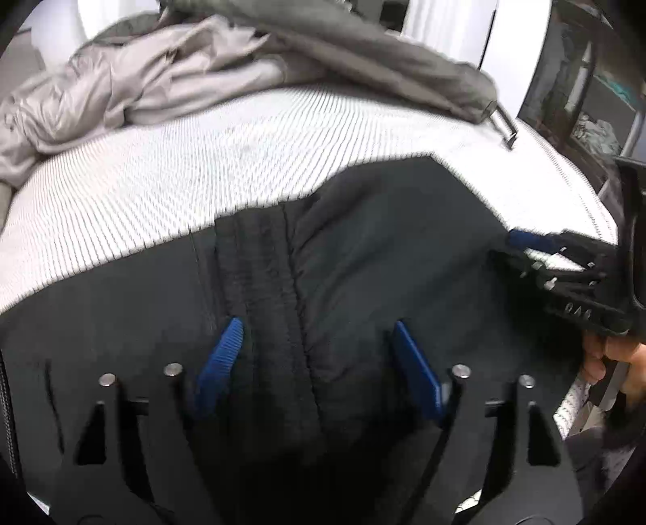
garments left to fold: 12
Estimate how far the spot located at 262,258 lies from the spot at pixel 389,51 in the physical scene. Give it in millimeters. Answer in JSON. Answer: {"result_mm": 499}
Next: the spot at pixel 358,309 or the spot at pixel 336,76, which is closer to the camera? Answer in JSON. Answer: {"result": "spot at pixel 358,309"}
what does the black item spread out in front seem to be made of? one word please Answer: fabric
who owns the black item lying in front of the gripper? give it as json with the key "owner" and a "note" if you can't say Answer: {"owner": null, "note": "can't tell who owns it from a photo"}
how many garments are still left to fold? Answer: 12 garments left
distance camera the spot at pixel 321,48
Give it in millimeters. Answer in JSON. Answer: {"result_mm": 381}
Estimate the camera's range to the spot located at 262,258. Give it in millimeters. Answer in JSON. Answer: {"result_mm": 162}
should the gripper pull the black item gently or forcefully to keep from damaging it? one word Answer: gently
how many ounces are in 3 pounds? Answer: there are 48 ounces in 3 pounds.
